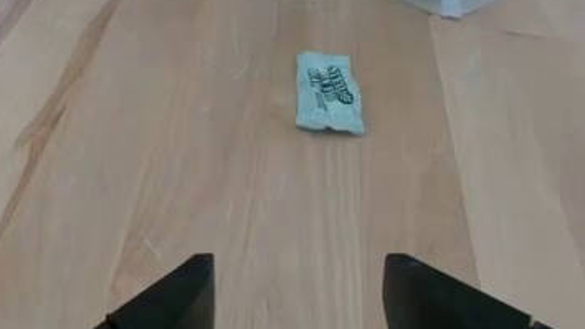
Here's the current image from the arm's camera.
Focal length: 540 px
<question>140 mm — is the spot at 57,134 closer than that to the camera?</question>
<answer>no</answer>
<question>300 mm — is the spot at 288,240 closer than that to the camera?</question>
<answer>yes</answer>
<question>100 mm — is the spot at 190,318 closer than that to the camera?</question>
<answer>yes</answer>
